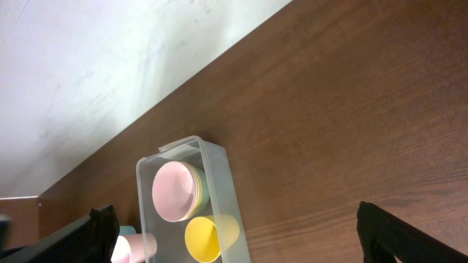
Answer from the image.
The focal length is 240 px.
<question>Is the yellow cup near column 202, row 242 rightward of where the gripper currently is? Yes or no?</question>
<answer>no</answer>
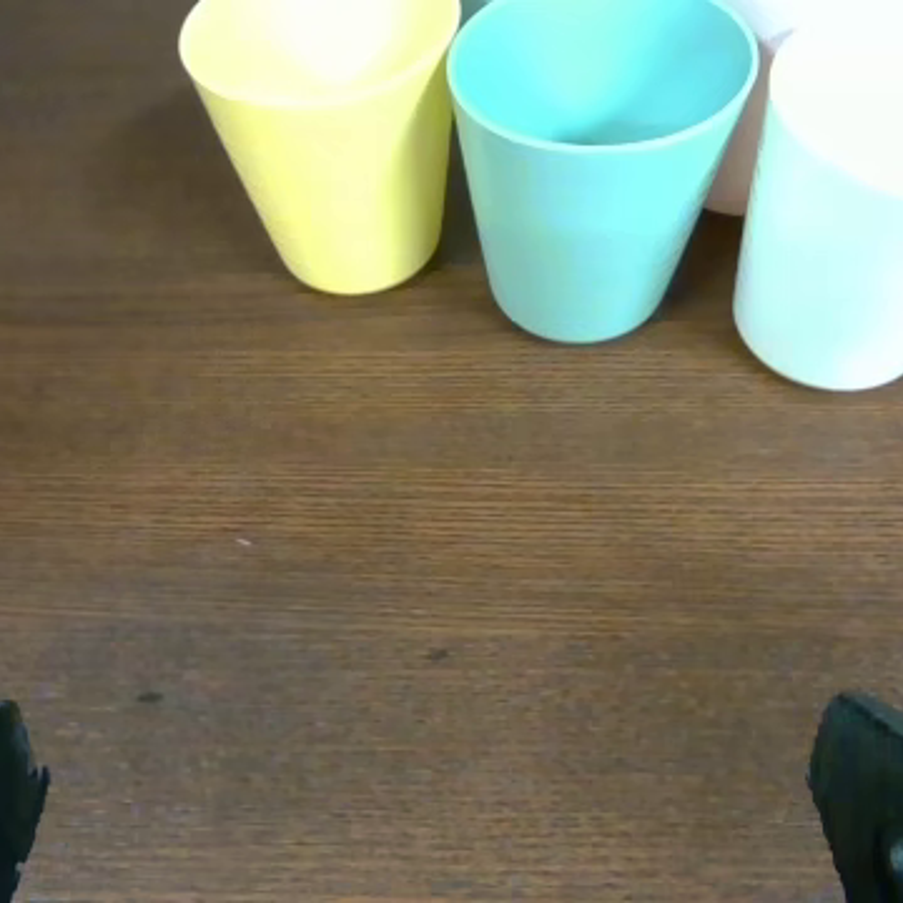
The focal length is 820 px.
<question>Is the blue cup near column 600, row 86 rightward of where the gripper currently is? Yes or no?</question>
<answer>yes</answer>
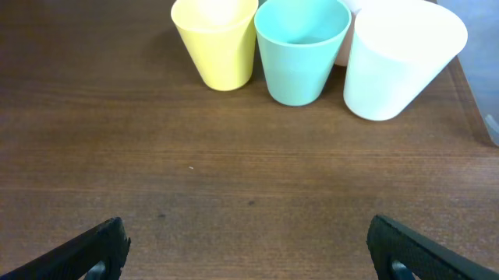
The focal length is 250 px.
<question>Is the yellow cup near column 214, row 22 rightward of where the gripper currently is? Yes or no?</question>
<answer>no</answer>
